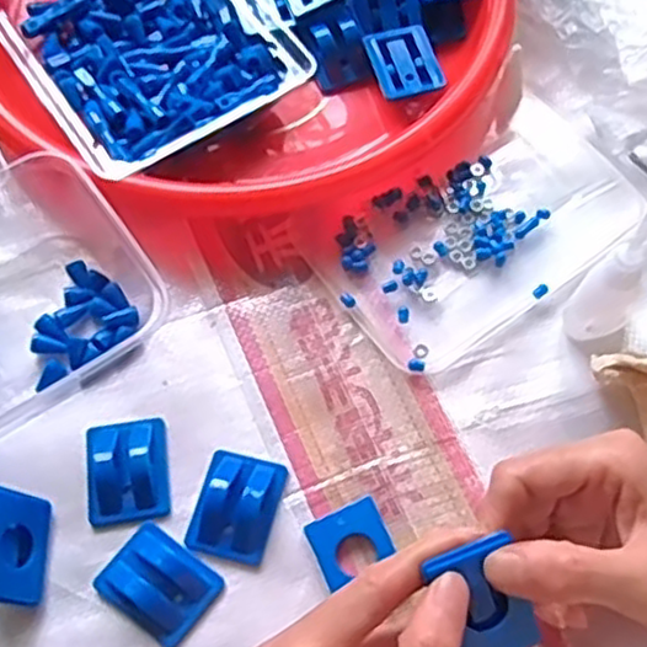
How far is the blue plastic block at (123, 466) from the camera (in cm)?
36.2
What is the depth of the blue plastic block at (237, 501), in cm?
35.6
